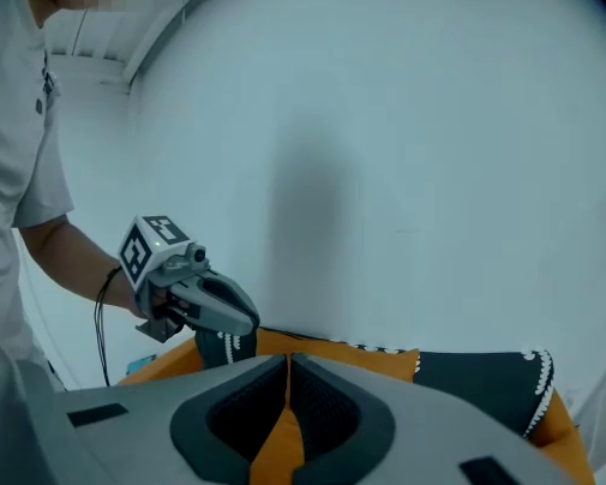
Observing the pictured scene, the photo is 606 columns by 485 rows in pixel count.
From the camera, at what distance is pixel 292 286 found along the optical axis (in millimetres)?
614

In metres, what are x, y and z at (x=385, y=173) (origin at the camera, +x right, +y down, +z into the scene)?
(0.207, -0.175, 0.429)

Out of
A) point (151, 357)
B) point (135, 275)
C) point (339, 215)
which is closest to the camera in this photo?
point (135, 275)

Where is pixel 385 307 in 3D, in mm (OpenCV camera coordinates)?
(243, 185, 483)

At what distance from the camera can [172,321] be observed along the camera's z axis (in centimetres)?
17.6

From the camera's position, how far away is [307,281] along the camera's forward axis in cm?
58.2

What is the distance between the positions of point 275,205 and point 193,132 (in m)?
0.578

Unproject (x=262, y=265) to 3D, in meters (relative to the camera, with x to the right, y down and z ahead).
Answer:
(-0.152, 0.086, 0.657)

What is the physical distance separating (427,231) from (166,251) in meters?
0.520

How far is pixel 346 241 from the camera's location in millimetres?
505

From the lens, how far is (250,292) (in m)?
0.712

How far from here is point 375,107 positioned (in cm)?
40.5

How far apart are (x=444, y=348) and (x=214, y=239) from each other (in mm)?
950

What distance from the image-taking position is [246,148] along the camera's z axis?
592mm

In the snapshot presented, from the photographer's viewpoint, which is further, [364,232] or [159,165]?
[159,165]

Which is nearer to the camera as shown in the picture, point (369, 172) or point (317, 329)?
point (369, 172)

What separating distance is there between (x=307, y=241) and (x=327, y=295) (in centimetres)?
18.3

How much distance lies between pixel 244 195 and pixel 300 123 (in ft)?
1.008

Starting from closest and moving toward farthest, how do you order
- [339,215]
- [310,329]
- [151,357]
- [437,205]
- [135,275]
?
[135,275]
[437,205]
[339,215]
[310,329]
[151,357]

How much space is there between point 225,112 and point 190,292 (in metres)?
0.736

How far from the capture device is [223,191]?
0.676m

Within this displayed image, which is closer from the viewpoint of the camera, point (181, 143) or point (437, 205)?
point (437, 205)

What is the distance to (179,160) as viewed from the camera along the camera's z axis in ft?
2.555
